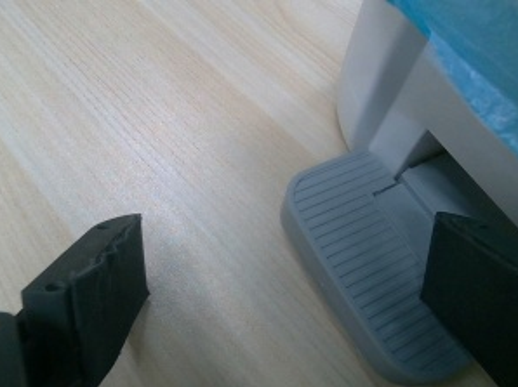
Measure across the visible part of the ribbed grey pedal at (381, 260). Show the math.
True size ~ 6.8 cm
Opposite edges: (324, 163), (449, 374)
Size in the image = sqrt((449 - 324)**2 + (374 - 163)**2) = 245 px
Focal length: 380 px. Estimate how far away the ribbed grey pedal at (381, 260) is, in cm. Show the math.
Depth = focal length * true size / size in the image = 380 * 6.8 / 245 = 10.5 cm
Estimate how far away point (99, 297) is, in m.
0.07
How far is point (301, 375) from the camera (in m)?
0.10
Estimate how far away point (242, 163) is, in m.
0.13
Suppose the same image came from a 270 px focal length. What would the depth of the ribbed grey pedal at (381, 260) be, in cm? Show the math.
Depth = focal length * true size / size in the image = 270 * 6.8 / 245 = 7.5 cm
